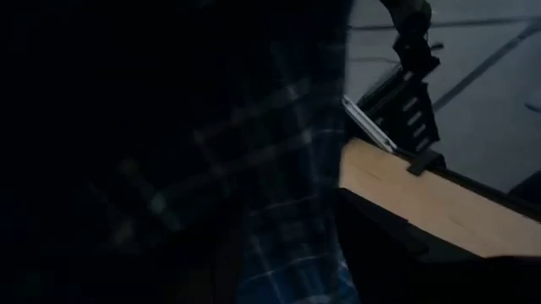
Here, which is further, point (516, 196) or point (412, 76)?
point (412, 76)

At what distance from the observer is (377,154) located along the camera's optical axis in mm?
569

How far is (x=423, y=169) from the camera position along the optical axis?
477 mm

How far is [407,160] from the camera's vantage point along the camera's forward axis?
0.51m

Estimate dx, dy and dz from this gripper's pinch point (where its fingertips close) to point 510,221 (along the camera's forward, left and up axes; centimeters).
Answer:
(24.3, -30.1, -6.8)

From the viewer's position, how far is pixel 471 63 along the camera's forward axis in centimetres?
182.0

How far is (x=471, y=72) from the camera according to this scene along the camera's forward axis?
1.76 metres

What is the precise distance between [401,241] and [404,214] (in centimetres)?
42.5

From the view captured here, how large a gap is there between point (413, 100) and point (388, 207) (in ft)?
1.05

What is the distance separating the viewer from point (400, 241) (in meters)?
0.07

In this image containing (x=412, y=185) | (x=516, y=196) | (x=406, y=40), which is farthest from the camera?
(x=406, y=40)

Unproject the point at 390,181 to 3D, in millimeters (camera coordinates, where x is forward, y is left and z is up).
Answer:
(502, -216, -50)

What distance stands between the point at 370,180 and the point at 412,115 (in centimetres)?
24.7

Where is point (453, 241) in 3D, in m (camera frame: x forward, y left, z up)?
(0.373, -0.249, -0.119)

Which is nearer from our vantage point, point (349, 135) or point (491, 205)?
point (491, 205)

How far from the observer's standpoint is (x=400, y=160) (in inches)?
20.60

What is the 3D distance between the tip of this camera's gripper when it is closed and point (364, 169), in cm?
48.4

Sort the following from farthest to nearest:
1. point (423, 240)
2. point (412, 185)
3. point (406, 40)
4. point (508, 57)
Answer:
point (508, 57), point (406, 40), point (412, 185), point (423, 240)

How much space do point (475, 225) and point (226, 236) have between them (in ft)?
1.41

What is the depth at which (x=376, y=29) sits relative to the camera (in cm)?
283.5

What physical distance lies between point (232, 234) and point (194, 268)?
24mm

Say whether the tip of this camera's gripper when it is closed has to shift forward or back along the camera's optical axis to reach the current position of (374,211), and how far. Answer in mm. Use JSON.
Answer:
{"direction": "back", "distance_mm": 26}

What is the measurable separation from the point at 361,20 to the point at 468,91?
1.90 meters

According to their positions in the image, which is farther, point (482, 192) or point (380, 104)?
point (380, 104)

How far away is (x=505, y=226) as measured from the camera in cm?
35.3

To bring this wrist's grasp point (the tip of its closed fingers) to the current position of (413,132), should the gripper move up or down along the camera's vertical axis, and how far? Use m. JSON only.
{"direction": "up", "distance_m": 0.075}

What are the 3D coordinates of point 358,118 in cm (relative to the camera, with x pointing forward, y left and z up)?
(56.1, -17.7, 7.4)
